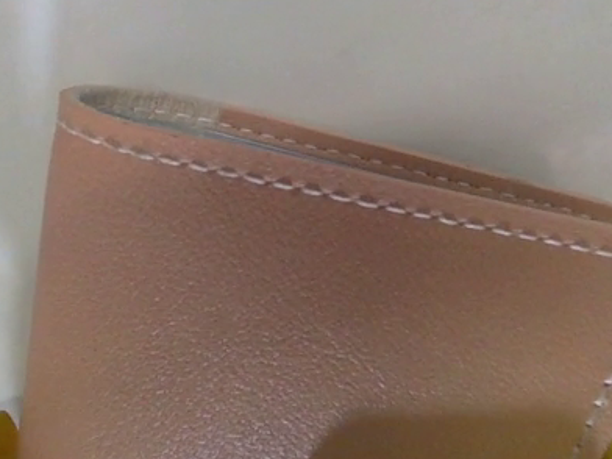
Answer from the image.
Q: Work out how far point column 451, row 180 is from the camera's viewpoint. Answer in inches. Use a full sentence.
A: The distance from the camera to point column 451, row 180 is 3.2 inches.
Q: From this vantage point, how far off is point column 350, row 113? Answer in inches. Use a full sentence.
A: Point column 350, row 113 is at a depth of 3.4 inches.
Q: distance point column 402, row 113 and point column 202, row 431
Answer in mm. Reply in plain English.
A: Straight-line distance, point column 402, row 113 to point column 202, row 431: 50 millimeters.
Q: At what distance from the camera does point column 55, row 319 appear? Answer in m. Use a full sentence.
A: The distance between the lens and point column 55, row 319 is 0.069 meters.
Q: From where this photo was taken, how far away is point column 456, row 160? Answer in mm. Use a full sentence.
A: In this image, the depth of point column 456, row 160 is roughly 91 millimeters.
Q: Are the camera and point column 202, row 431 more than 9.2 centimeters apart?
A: no
